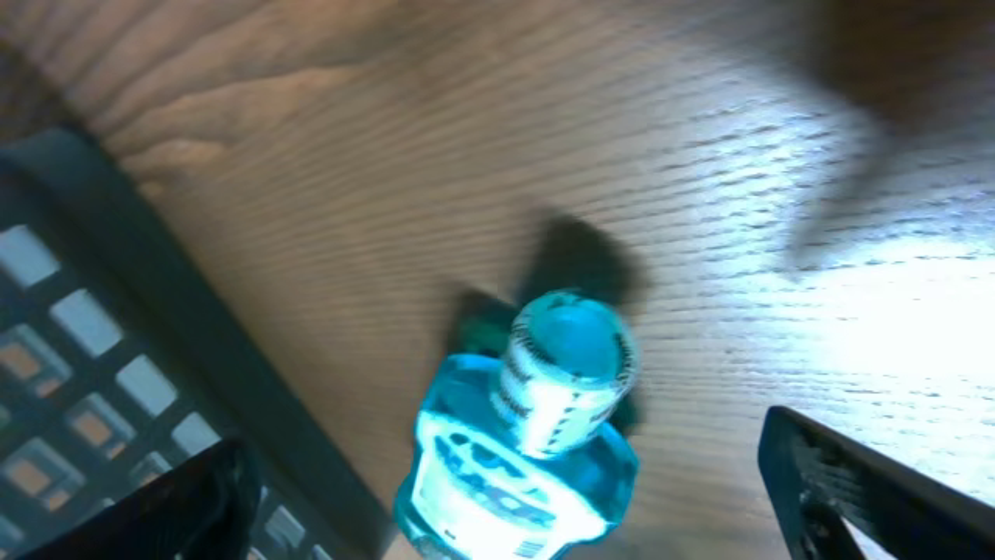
Query: How far should the end effector advance along its axis to be level with the bottle at pixel x=516, y=489 (mm)? Roughly is fine. Say it as you would aloud.
Result: thirty-six millimetres
Query: In which direction and by how much should the end effector translate sideways to align with the bottle at pixel x=516, y=489 (mm)? Roughly is fine. Say it as you would aloud.
Result: right seven millimetres
Query: What vertical jog, in the gripper frame, puts the fingertips in line with the bottle at pixel x=516, y=489 (mm)? Roughly is fine. Say it as you would aloud.
Result: down forty-five millimetres
